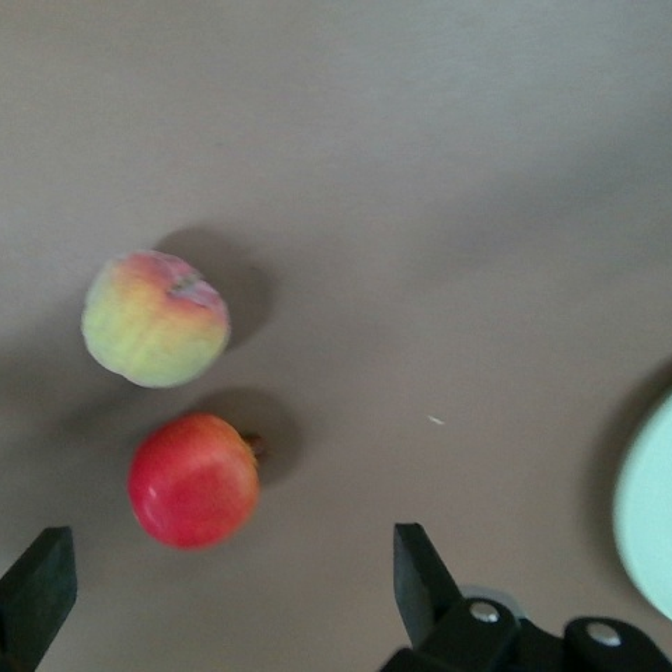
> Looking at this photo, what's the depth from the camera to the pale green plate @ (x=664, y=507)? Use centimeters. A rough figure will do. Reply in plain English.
Maybe 33 centimeters.
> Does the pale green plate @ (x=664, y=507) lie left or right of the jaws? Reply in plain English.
Going by the photo, right.
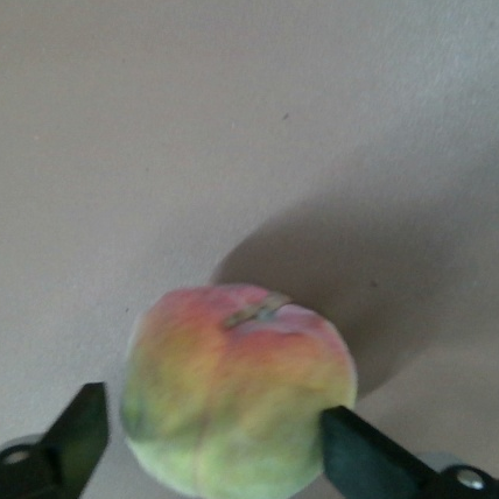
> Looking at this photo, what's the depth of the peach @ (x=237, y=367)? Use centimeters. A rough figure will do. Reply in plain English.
Maybe 13 centimeters.
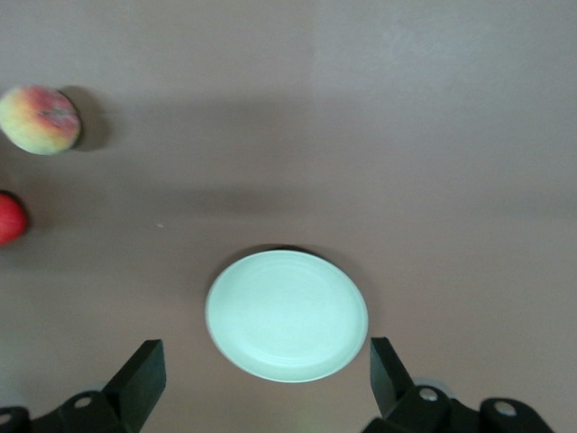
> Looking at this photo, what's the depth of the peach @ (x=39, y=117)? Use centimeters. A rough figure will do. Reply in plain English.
Maybe 37 centimeters.
